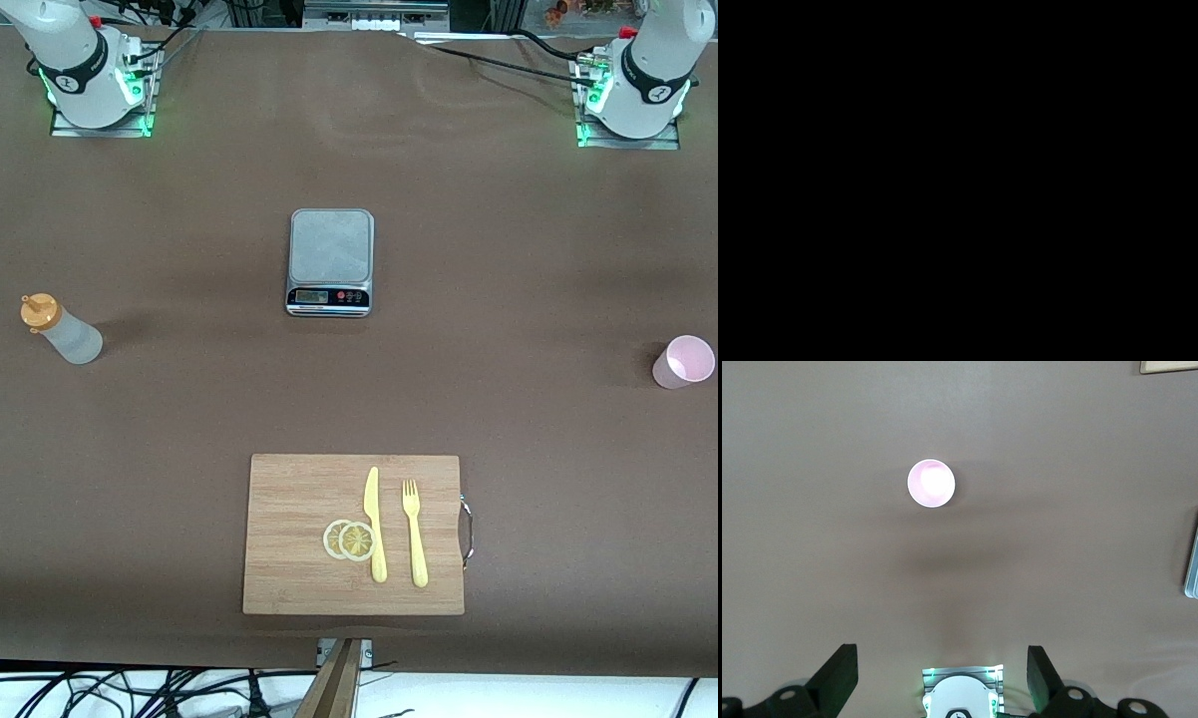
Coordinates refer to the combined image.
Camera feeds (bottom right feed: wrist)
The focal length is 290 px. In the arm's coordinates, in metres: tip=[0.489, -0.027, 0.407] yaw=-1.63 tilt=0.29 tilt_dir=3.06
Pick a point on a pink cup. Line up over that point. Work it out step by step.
Pink cup: at (931, 483)
Going straight down, the gripper lands at: (957, 494)
Gap right in the image ~ -0.046 m
Gap up in the image ~ 0.026 m
Image right, in the arm's axes = (cos(yaw), sin(yaw)) = (cos(-1.63), sin(-1.63)) = (-0.059, -0.998)
Image up, in the arm's axes = (-sin(yaw), cos(yaw)) = (0.998, -0.059)
Move = gap right * image right + gap up * image up = -0.046 * (-0.059, -0.998) + 0.026 * (0.998, -0.059) = (0.029, 0.044) m
Target = tip + move = (0.489, -0.027) + (0.029, 0.044) = (0.518, 0.017) m
Distance to move = sqrt(0.029**2 + 0.044**2) = 0.053 m
Lined up before moving (within 0.02 m)? 0.053 >= 0.02, so no
